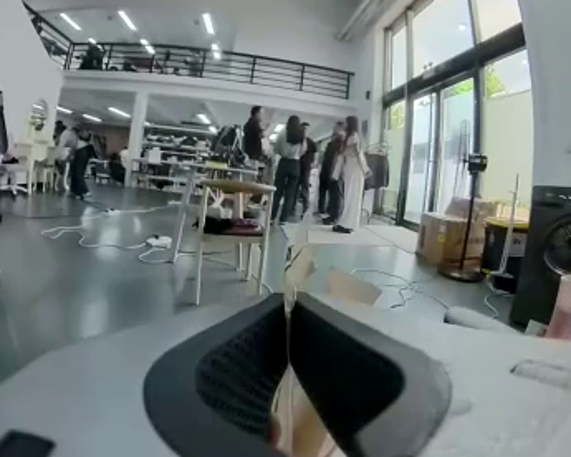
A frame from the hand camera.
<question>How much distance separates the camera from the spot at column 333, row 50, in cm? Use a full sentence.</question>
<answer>From the viewpoint of this photo, the spot at column 333, row 50 is 508.3 centimetres away.</answer>
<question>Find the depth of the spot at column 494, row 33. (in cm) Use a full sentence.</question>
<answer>The camera sees the spot at column 494, row 33 at a depth of 200.0 centimetres.</answer>
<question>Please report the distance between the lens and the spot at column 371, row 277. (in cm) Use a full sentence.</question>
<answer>The distance from the camera to the spot at column 371, row 277 is 207.1 centimetres.</answer>
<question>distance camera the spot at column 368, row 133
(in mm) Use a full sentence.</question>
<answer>The spot at column 368, row 133 has a depth from the camera of 4877 millimetres.</answer>
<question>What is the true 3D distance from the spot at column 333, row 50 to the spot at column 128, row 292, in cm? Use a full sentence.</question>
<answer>From the spot at column 333, row 50 to the spot at column 128, row 292 it is 641.0 centimetres.</answer>
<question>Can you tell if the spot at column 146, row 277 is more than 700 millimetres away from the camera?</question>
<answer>yes</answer>
